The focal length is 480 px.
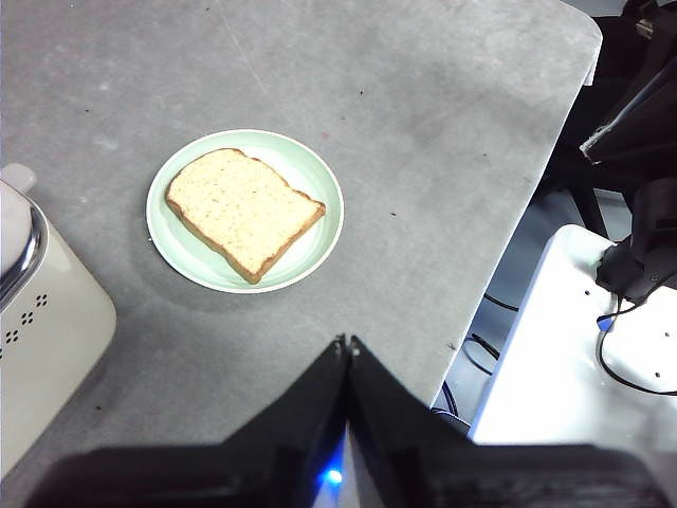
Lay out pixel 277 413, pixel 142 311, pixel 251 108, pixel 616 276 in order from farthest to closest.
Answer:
pixel 251 108
pixel 616 276
pixel 142 311
pixel 277 413

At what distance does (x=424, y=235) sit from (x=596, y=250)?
0.20 m

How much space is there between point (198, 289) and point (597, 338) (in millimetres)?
409

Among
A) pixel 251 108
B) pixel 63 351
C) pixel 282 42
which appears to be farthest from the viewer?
pixel 282 42

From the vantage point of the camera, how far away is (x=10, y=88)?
0.55 metres

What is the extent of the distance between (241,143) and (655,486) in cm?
54.0

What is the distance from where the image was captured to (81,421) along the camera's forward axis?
41.5 cm

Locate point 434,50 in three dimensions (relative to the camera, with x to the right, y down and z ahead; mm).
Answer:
(123, -286, 675)

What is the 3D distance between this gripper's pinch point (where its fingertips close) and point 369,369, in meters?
0.02

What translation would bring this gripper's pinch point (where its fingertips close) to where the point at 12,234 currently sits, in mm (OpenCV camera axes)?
(-199, -42, 163)

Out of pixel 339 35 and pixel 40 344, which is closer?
pixel 40 344

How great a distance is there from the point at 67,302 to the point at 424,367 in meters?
0.31

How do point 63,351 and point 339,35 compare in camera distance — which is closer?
point 63,351

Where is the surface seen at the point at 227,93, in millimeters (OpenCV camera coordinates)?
(-146, -198, 593)

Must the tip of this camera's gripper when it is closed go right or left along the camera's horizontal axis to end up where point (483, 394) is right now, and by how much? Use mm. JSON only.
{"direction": "right", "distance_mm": 135}

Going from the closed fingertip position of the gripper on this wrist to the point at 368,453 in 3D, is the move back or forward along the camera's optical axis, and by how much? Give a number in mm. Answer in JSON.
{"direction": "back", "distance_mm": 32}

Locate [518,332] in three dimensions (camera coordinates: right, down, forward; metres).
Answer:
(0.177, 0.080, 0.494)

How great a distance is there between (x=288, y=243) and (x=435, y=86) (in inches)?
12.48

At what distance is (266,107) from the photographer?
1.941 ft

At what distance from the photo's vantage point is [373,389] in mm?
98

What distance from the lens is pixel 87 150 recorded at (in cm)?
52.9

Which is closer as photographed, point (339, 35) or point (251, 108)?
point (251, 108)

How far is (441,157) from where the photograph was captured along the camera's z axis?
591 millimetres

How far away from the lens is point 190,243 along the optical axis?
1.616 feet

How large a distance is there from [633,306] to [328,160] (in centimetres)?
37.0

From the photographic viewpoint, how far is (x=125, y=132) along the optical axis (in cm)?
54.7

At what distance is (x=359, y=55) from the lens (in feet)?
2.14
